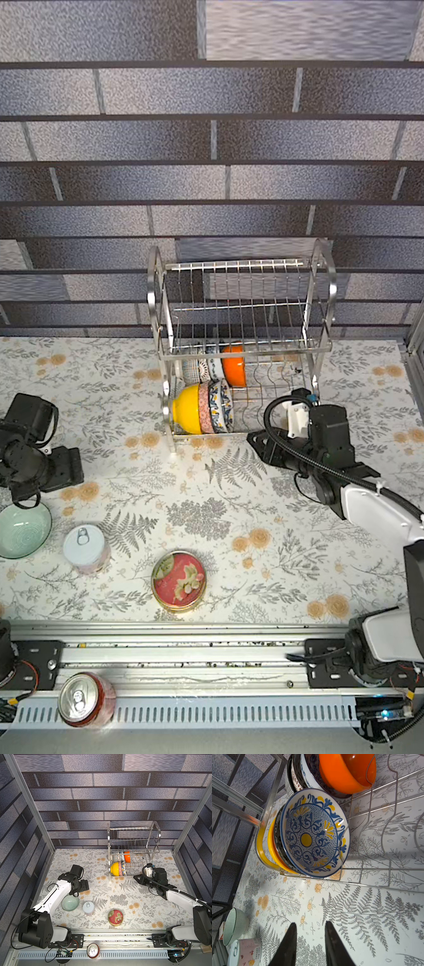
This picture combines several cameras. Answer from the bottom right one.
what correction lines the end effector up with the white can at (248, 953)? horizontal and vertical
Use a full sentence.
Depth aside, aligning with the white can at (248, 953) needs a move of 16.7 centimetres to the left and 26.5 centimetres down.
